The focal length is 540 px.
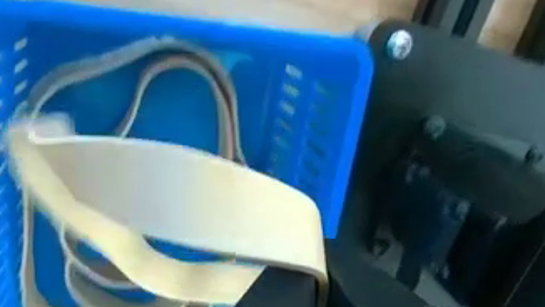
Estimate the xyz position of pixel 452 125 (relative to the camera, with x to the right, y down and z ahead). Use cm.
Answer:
(7.3, -1.1, 22.1)

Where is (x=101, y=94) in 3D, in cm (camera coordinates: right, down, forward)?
(-6.2, -2.1, 19.7)

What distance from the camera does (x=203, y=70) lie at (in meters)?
0.199

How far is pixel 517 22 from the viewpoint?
23.5cm

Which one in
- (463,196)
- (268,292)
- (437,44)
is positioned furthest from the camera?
(437,44)

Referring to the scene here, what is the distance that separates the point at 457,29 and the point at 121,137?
13.7cm

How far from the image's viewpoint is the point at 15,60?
0.169 meters

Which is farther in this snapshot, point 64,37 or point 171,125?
point 171,125

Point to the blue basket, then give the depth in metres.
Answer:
(116,24), 0.141 metres

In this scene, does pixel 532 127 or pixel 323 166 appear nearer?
pixel 323 166

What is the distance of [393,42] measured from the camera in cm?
19.8

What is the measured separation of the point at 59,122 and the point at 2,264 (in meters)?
0.052

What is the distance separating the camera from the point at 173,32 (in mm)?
147

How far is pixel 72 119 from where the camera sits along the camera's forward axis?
198mm

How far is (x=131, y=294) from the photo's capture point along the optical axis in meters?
0.227

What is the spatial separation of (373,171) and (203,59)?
0.075 metres

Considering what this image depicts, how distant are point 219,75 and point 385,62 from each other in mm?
61

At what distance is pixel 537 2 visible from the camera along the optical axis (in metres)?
0.233
